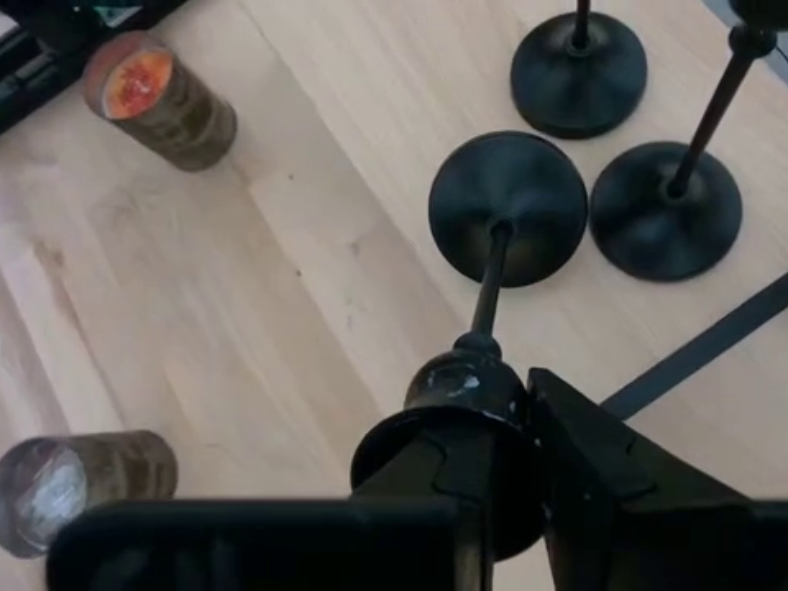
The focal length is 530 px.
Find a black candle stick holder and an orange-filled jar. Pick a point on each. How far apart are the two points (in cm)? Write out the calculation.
Black candle stick holder: pixel (578, 64), depth ≈ 24.9 cm
Orange-filled jar: pixel (148, 96), depth ≈ 39.3 cm
Difference in the image plane ≈ 29.2 cm
Depth difference = 39.3 - 24.9 = 14.4 cm
Total distance = √(difference in the image plane² + depth difference²) = √(29.2² + 14.4²) = 32.6 cm
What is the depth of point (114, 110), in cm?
39.5
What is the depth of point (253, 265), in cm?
44.6
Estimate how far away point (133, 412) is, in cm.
43.8
